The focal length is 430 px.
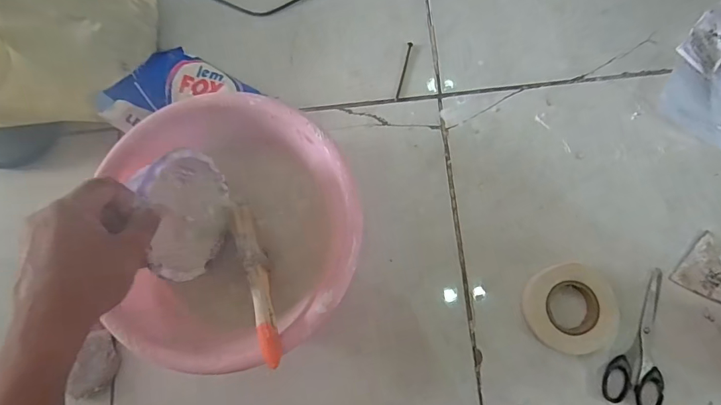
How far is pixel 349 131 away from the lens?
1.744 ft

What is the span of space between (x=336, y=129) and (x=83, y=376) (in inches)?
15.37

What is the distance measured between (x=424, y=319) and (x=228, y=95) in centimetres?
32.4

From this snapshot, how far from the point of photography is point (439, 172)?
0.518m

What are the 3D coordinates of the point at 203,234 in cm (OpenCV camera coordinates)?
(-17.4, 3.6, 49.6)

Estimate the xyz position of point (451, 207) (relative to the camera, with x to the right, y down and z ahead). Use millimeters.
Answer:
(110, 5, 512)

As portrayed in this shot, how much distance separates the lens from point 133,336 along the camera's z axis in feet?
1.395

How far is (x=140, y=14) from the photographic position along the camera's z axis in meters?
0.525

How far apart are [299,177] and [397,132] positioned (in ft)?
0.433

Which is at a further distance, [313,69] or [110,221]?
[313,69]

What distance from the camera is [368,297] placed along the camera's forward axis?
1.606 feet

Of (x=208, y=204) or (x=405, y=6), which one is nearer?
(x=208, y=204)

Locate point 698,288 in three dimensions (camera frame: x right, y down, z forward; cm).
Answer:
(38.5, 9.7, 47.0)

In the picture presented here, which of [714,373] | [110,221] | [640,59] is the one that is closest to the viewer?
[110,221]

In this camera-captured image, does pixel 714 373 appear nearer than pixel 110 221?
No

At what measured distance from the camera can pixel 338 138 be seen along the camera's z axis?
0.528 meters

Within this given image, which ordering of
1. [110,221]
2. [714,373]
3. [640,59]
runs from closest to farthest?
[110,221] < [714,373] < [640,59]

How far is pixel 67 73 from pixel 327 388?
44.3cm

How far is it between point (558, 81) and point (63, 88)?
57.5cm

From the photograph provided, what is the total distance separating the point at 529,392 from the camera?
468 mm

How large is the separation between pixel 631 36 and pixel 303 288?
516mm

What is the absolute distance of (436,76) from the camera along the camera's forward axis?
542mm

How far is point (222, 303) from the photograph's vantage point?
482 millimetres
